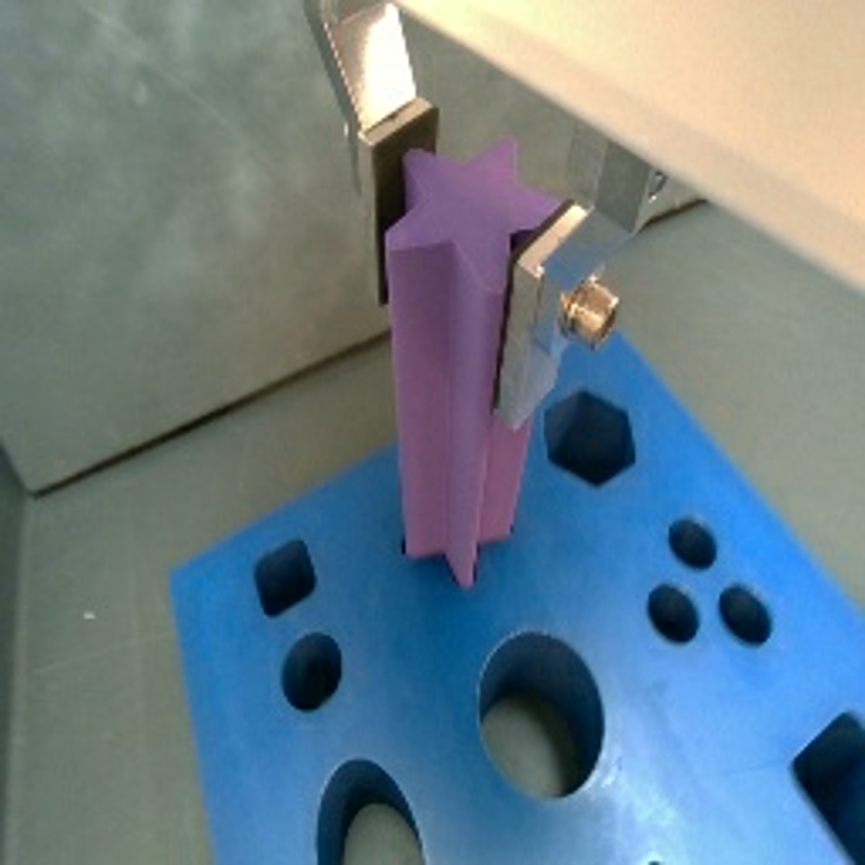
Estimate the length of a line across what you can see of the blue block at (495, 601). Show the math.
True size ≈ 25.4 cm
Endpoints: (177, 601), (849, 601)
Size in pixels = 849 - 177 = 672 px
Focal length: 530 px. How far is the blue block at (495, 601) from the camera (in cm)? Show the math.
Depth = focal length · true size / size in pixels = 530 · 25.4 / 672 = 20.0 cm
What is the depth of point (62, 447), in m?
0.293
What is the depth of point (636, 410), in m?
0.242
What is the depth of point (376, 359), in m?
0.335
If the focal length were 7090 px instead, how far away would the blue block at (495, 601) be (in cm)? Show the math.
Depth = focal length · true size / size in pixels = 7090 · 25.4 / 672 = 268.0 cm
